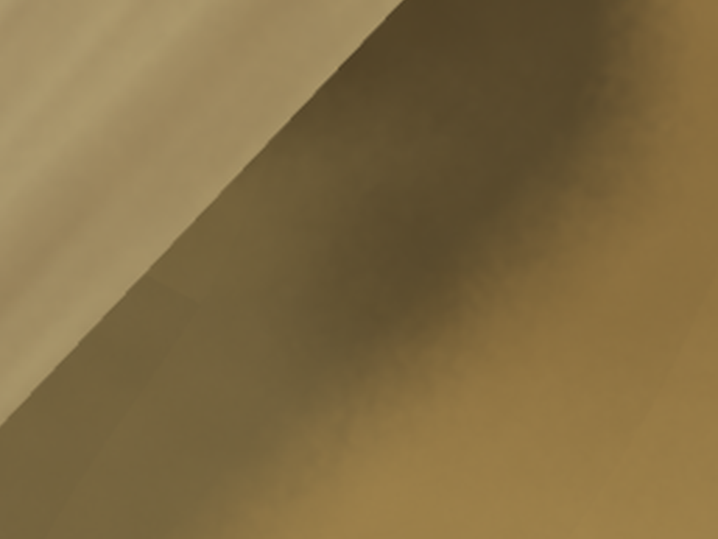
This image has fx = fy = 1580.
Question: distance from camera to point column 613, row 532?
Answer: 0.180 m

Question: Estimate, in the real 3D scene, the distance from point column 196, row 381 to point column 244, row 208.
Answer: 0.021 m

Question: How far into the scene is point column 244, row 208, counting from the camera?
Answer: 0.166 m

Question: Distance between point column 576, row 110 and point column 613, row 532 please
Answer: 0.049 m

